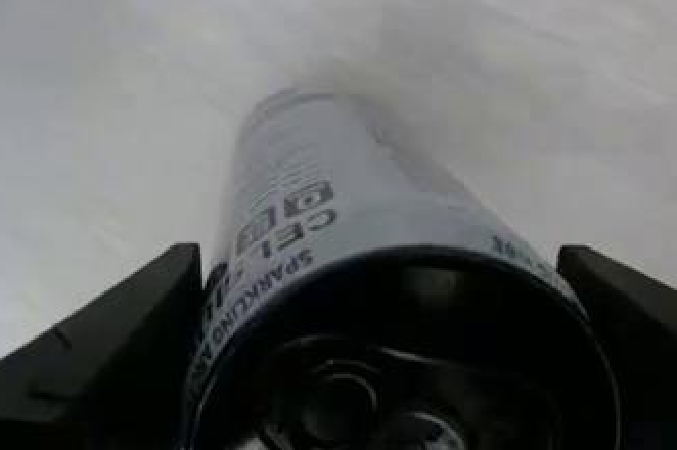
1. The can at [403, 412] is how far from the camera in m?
0.081 m
